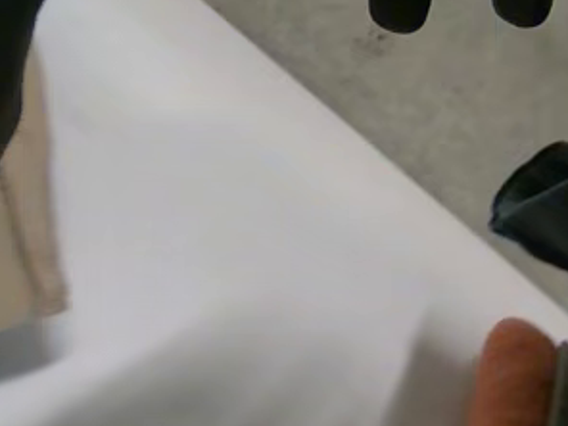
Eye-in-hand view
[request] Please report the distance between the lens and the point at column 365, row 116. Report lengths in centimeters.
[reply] 69.0 centimeters
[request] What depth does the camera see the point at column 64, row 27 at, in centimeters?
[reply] 45.6 centimeters
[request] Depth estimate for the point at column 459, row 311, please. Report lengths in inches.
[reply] 18.9 inches
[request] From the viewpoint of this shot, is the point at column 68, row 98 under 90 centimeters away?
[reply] yep
